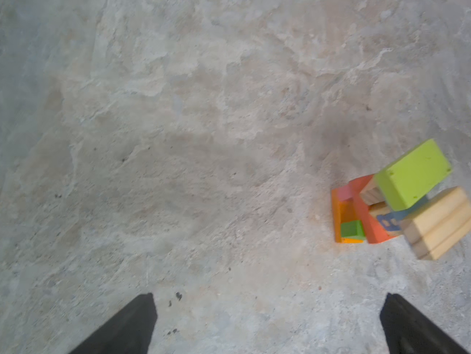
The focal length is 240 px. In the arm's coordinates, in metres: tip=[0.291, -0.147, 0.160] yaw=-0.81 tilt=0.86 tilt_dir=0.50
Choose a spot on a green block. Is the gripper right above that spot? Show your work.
Green block: at (419, 170)
Where the gripper would land: (219, 282)
Error right in the picture ≈ 0.133 m
Error up in the picture ≈ 0.077 m
Picture right, in the arm's axes = (cos(yaw), sin(yaw)) = (cos(-0.81), sin(-0.81)) = (0.689, -0.724)
Picture up, in the arm's axes = (-sin(yaw), cos(yaw)) = (0.724, 0.689)
Move = error right * picture right + error up * picture up = 0.133 * (0.689, -0.724) + 0.077 * (0.724, 0.689) = (0.147, -0.043) m
New position = tip + move = (0.291, -0.147) + (0.147, -0.043) = (0.438, -0.190) m
Distance to move = sqrt(0.147^2 + (-0.043)^2) = 0.153 m
Lined up (within 0.02 m)? 0.153 >= 0.02, so no
